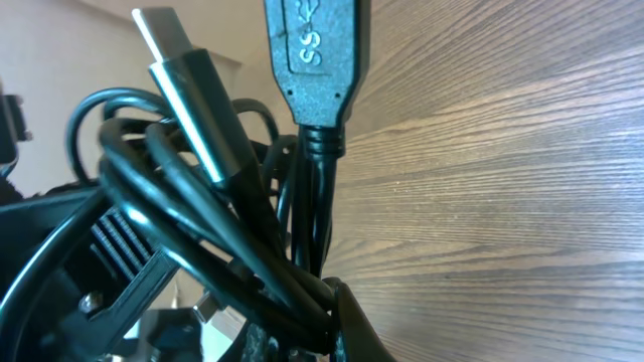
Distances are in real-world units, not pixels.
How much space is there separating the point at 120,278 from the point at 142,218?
6.4 cm

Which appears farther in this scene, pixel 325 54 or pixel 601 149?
pixel 601 149

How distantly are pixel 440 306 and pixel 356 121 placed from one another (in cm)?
30.2

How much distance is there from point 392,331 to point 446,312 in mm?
87

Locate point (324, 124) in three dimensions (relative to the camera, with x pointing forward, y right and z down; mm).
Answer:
(91, 2, -15)

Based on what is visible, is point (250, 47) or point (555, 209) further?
point (250, 47)

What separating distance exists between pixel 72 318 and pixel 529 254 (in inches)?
13.48

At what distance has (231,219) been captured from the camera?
0.258ft

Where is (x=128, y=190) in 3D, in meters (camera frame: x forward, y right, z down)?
(0.082, -0.048, 0.003)

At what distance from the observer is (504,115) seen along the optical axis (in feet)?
1.119

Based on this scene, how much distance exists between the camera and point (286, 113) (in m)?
0.752

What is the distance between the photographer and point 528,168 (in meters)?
0.315

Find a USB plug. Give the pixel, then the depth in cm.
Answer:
(314, 60), 8.2 cm

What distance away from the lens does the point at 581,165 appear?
0.281 meters

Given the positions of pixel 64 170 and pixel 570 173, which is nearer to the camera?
pixel 570 173

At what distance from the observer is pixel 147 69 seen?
947 mm

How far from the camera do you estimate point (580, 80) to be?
0.290m

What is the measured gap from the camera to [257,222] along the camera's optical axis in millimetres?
81
